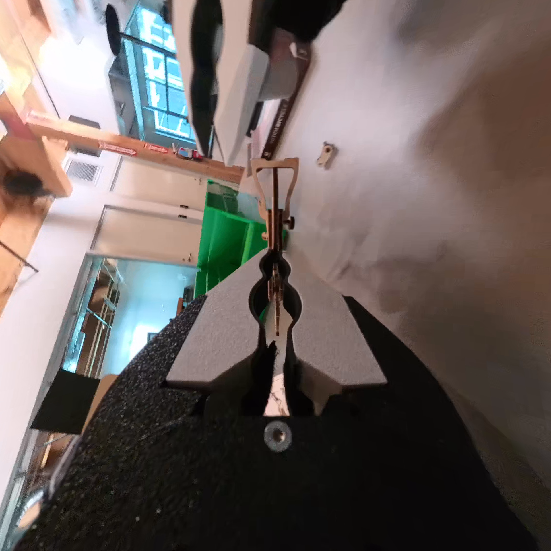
Q: Point x=108, y=339 is it farther from camera than point x=336, y=67? Answer in JSON.
A: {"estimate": true}
Q: Point x=404, y=134 is it farther from camera than point x=157, y=30? Answer in JSON.
A: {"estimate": false}
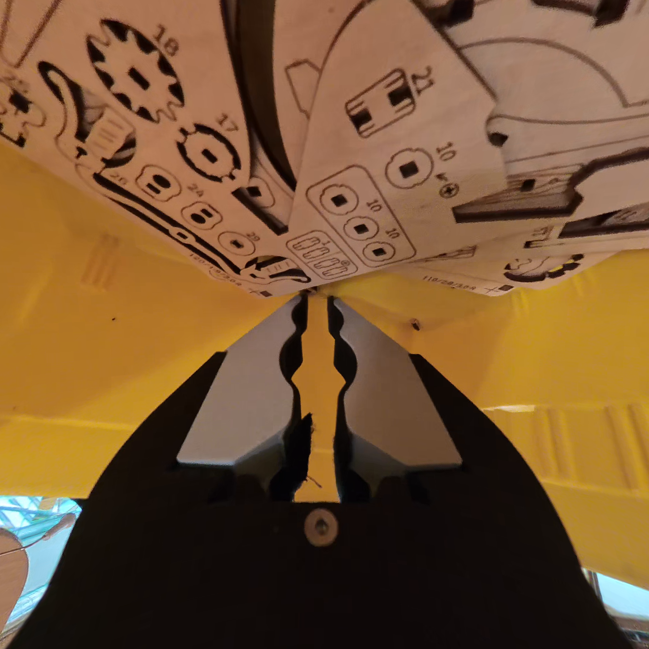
Q: Point x=207, y=135 is it farther from camera than point x=191, y=353? Answer in JSON.
A: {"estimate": false}
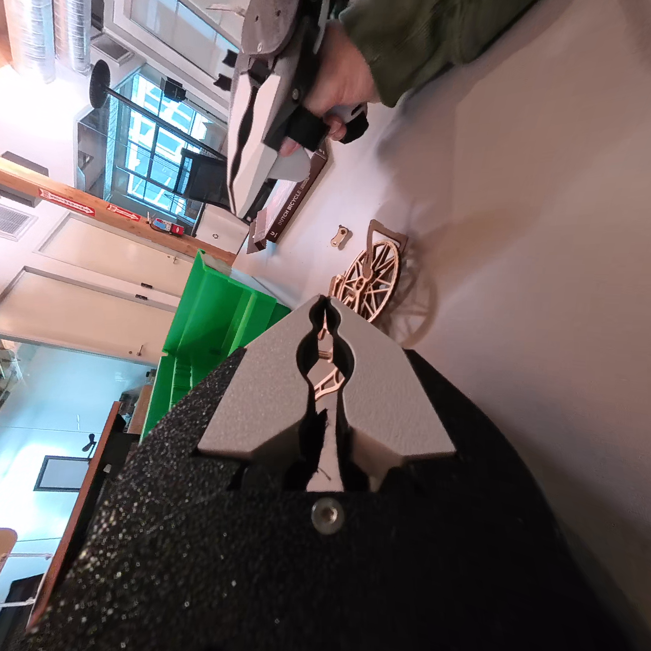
Q: Point x=283, y=622 is it farther from camera than point x=573, y=45? Answer in JSON.
A: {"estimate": false}
